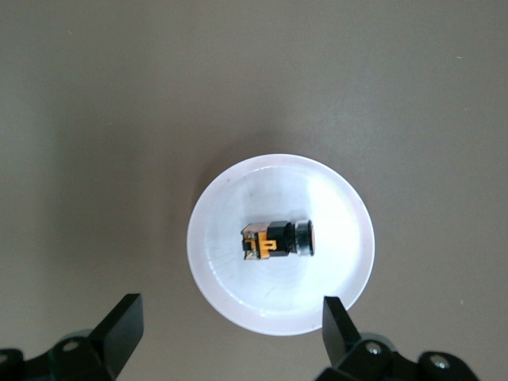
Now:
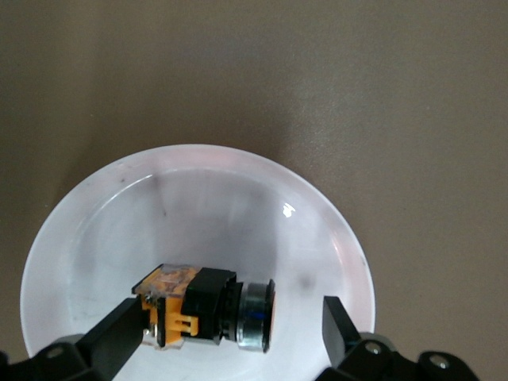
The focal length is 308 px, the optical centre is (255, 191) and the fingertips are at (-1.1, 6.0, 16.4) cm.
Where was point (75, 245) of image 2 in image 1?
[208, 218]
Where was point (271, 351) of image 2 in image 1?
[315, 255]
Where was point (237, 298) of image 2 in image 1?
[293, 230]
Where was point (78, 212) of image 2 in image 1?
[208, 200]
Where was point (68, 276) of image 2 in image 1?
[206, 236]
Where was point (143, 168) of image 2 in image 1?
[237, 172]
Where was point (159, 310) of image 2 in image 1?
[256, 240]
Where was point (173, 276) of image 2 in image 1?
[258, 227]
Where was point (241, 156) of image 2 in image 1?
[287, 157]
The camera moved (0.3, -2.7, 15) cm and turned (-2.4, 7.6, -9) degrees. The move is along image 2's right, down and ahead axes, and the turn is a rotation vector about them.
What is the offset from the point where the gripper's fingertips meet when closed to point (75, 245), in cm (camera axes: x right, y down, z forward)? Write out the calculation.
In image 1: (208, 218)
Lens distortion: small
Corrected for the turn = (208, 218) rotated by (2.4, -7.6, 9) degrees = (163, 195)
Shift in x = 163 - 75 = 88 px
Pixels from centre = 163 - 255 = -92 px
Depth = (focal length * move right - pixels from centre * move ahead) / shift = (308 * 0.3 - (-92) * 15) / 88 = (92.4 - (-1380)) / 88 = 1472.4 / 88 = 16.7 cm
Right of the camera = (x - centre x) * depth / focal length = (75 - 255) * 16.7 / 308 = -9.8 cm
Down from the camera = (y - centre y) * depth / focal length = (245 - 191) * 16.7 / 308 = 2.9 cm
Offset = (right, down, depth) - fingertips = (-9.8, 2.9, 16.7) - (-1.1, 6.0, 16.4) = (-8.7, -3.1, 0.3) cm
Between the fingers? no
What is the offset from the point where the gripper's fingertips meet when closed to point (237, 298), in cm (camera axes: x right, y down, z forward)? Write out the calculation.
In image 1: (293, 230)
Lens distortion: small
Corrected for the turn = (293, 230) rotated by (2.4, -7.6, 9) degrees = (247, 219)
Shift in y = 219 - 298 = -79 px
Pixels from centre = 219 - 191 = 28 px
Depth = (focal length * move down - pixels from centre * move ahead) / shift = (308 * (-2.7) - 28 * 15) / (-79) = (-831.6 - 420) / (-79) = -1251.6 / (-79) = 15.8 cm
Right of the camera = (x - centre x) * depth / focal length = (237 - 255) * 15.8 / 308 = -0.9 cm
Down from the camera = (y - centre y) * depth / focal length = (298 - 191) * 15.8 / 308 = 5.5 cm
Offset = (right, down, depth) - fingertips = (-0.9, 5.5, 15.8) - (-1.1, 6.0, 16.4) = (0.2, -0.5, -0.6) cm
Between the fingers? yes
